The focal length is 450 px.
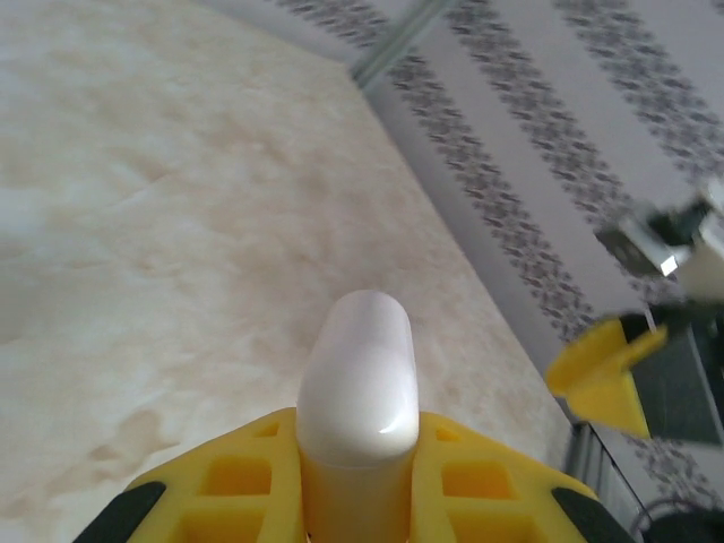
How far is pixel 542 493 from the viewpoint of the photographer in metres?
0.061

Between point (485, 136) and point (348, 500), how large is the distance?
2.509 ft

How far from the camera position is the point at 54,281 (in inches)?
9.33

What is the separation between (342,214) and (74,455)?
0.354 metres

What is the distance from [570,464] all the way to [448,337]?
279mm

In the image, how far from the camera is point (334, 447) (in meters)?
0.070

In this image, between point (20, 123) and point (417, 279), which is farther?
point (417, 279)

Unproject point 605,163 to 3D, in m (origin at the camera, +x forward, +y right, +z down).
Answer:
(0.664, 0.378, -0.168)

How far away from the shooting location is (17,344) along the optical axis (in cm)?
21.0

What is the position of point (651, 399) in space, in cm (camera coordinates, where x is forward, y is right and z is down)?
(21.8, 14.7, 6.2)

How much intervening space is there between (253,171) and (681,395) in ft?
1.195

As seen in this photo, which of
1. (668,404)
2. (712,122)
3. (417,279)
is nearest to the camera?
(668,404)

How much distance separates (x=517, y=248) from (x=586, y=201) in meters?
0.126

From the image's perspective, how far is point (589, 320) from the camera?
2.321ft

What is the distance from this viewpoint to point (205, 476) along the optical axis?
0.214 feet

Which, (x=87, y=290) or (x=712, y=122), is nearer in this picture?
(x=87, y=290)

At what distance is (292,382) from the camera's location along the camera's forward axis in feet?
1.053

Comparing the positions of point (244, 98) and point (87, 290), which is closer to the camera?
point (87, 290)

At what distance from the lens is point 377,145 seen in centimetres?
70.0

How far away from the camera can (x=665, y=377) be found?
0.712 feet

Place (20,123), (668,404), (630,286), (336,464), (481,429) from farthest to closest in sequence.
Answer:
(630,286) → (481,429) → (20,123) → (668,404) → (336,464)

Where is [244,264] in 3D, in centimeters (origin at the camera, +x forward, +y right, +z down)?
(34.9, -8.6, -0.9)

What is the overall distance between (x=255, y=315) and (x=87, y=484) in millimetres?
152
